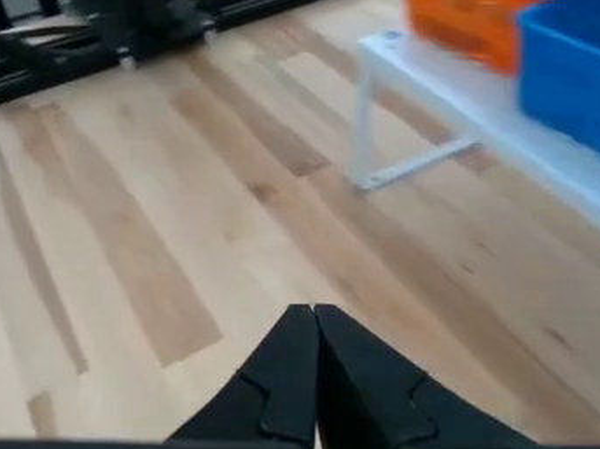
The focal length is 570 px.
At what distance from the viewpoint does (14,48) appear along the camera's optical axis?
1.947 ft

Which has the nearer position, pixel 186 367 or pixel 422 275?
pixel 186 367

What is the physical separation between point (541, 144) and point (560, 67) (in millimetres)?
42

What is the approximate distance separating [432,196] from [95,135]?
1.095 feet

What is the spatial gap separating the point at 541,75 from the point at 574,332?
0.184m

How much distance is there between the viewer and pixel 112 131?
22.35 inches

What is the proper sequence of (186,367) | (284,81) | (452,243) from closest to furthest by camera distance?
(186,367), (452,243), (284,81)

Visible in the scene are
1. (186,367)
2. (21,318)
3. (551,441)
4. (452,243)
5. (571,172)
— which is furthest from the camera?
(452,243)

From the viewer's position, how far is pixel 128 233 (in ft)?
1.529

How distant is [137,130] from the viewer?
22.41 inches

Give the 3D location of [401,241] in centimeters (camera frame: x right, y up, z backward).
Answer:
(7.9, -1.4, -45.8)

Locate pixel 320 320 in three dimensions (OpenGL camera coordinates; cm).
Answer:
(0.3, -1.6, -9.7)

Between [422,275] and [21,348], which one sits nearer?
[21,348]

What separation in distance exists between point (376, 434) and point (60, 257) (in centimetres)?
43.4

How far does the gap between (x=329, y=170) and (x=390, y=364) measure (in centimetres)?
44.7

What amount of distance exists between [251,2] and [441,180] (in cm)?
38.2

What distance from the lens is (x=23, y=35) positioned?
2.343 feet

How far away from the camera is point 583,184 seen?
294 mm

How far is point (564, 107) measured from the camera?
1.019ft

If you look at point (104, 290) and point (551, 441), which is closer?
point (551, 441)

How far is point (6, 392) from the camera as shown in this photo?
36.2cm

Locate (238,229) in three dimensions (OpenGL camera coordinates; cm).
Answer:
(-5.1, -0.4, -46.8)

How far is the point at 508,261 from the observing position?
17.40 inches
